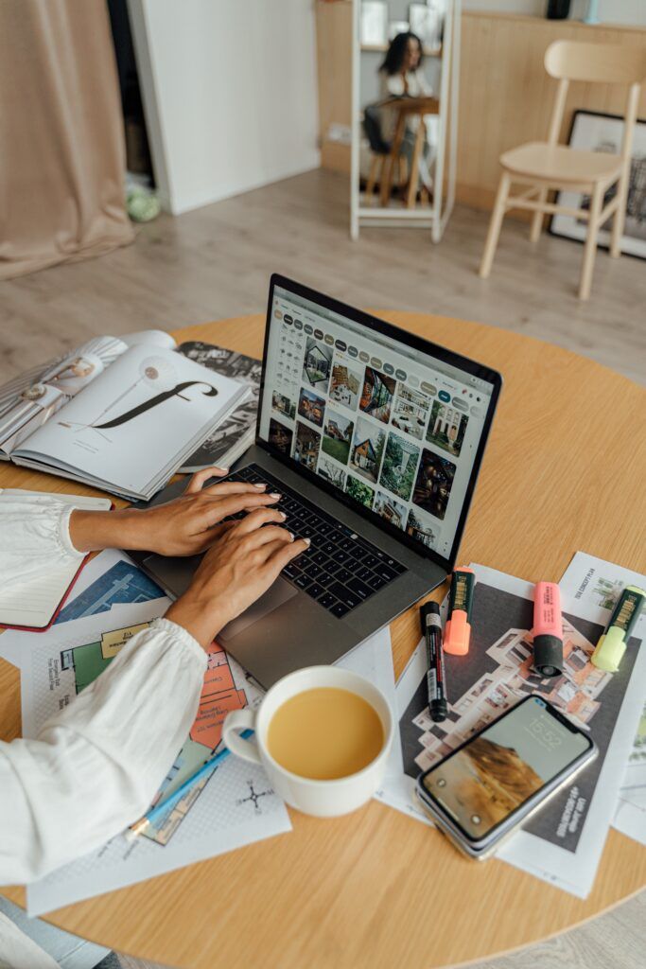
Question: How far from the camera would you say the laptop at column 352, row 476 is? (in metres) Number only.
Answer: 1.019

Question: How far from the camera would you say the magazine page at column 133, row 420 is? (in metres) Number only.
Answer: 1.157

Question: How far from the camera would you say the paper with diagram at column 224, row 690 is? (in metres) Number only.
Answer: 0.878

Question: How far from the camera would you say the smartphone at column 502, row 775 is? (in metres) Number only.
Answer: 0.788

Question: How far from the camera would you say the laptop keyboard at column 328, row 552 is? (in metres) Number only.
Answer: 0.982

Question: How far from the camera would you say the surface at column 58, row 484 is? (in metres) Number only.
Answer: 1.111

